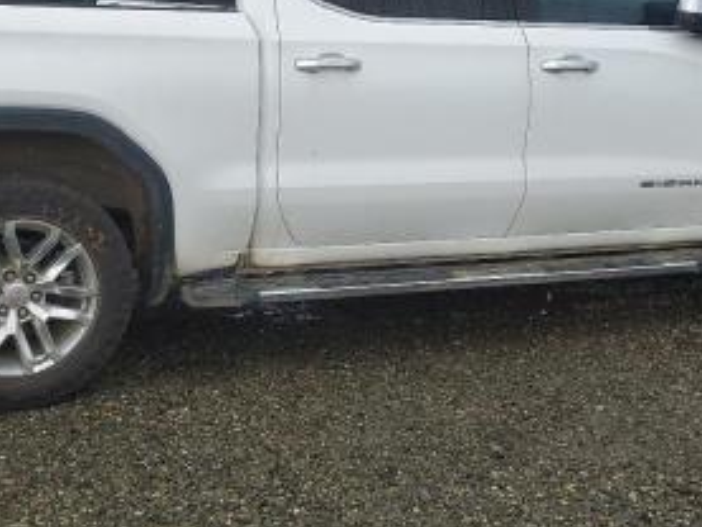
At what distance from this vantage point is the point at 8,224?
4.02 meters

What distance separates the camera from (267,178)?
172 inches

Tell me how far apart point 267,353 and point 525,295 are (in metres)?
1.58

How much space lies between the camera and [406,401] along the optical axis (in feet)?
14.6

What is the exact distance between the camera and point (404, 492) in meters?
3.66

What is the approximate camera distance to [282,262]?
4.52 m

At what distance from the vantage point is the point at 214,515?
3471 millimetres

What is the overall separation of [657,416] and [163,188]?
1869 millimetres

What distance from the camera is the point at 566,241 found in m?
5.07

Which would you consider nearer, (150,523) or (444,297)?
(150,523)

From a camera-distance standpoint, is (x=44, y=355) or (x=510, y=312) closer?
(x=44, y=355)

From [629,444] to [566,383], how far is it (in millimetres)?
614

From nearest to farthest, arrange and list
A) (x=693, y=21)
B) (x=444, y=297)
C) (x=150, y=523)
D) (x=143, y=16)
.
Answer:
(x=150, y=523) < (x=143, y=16) < (x=693, y=21) < (x=444, y=297)

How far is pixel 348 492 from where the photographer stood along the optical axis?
144 inches

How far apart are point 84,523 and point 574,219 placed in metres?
2.45

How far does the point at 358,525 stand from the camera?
11.3 ft

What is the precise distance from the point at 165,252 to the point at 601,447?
5.21ft

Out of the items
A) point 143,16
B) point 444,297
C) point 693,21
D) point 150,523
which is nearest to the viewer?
point 150,523

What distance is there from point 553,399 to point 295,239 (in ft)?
3.55

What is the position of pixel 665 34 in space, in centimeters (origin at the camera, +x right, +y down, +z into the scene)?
(127, -94, 510)

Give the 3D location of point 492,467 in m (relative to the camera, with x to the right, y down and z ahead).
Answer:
(0.43, 0.62, 3.87)

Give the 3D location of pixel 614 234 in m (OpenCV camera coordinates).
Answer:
(1.07, -0.12, 5.16)

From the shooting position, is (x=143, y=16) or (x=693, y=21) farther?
(x=693, y=21)
